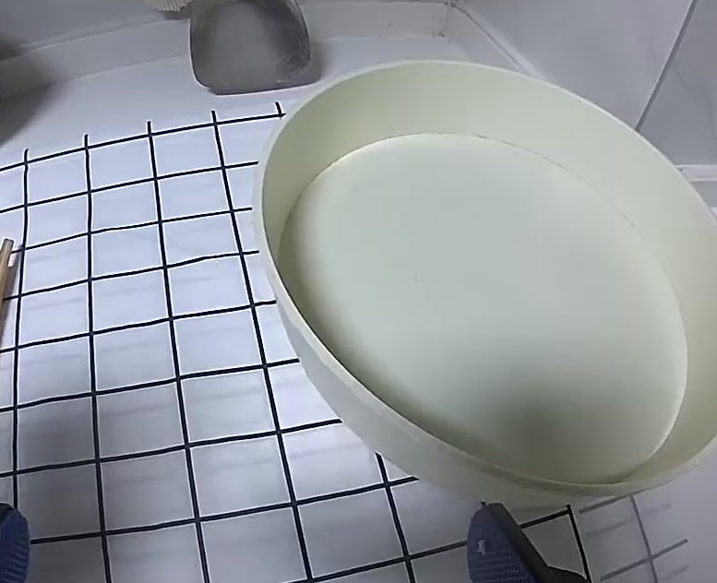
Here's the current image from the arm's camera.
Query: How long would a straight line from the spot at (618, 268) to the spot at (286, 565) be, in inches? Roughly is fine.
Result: 11 in.
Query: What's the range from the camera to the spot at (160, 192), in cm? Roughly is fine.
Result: 37 cm.
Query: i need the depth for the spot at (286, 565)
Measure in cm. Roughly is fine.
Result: 24 cm.
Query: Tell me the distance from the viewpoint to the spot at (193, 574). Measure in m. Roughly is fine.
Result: 0.23 m.
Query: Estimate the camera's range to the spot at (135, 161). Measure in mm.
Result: 370 mm.
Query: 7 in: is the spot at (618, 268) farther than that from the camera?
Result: Yes.
